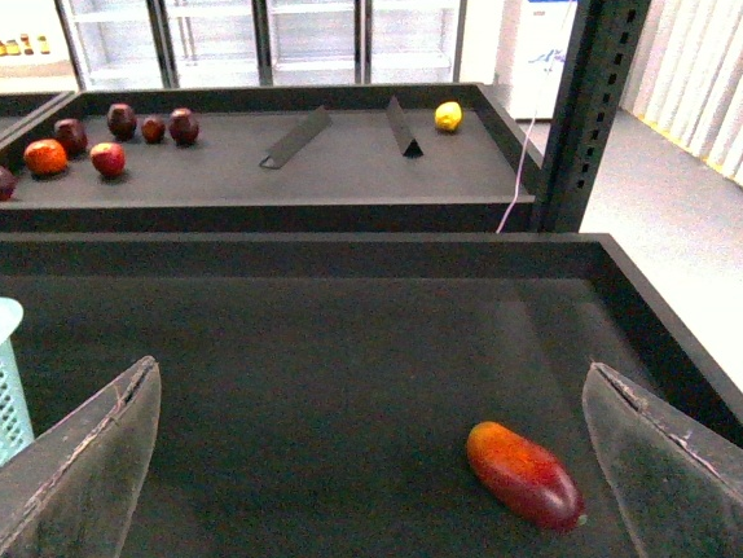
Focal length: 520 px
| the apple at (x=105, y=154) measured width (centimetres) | 7.2 |
